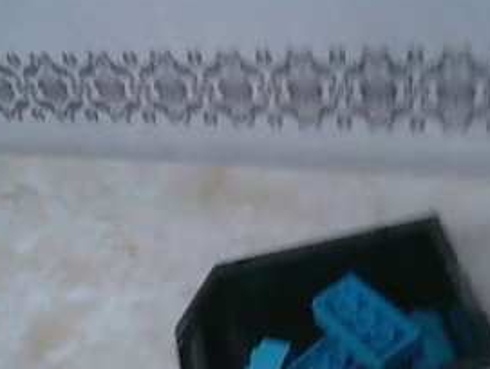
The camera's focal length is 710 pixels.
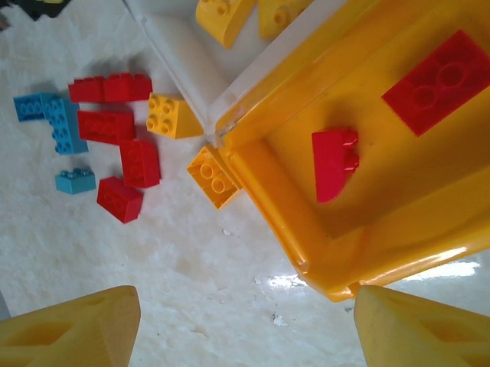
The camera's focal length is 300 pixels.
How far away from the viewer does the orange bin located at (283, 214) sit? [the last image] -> around 21.1 cm
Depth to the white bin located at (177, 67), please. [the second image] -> around 22.3 cm
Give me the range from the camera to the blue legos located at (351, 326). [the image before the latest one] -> around 42.1 cm
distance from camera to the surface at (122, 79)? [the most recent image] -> around 26.8 cm
